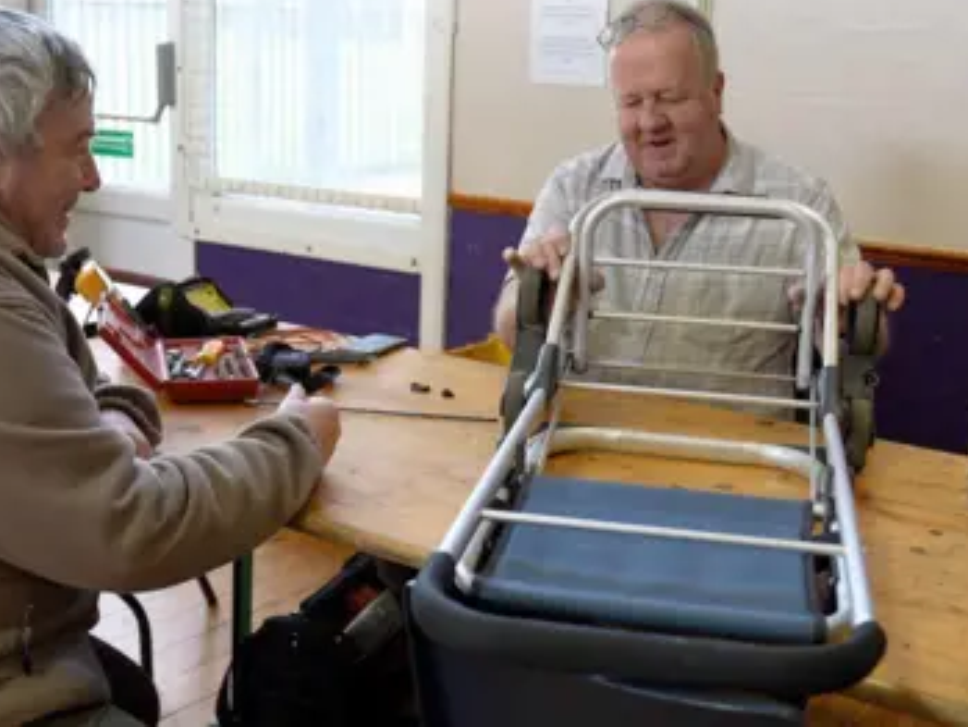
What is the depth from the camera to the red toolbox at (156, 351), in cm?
197.4
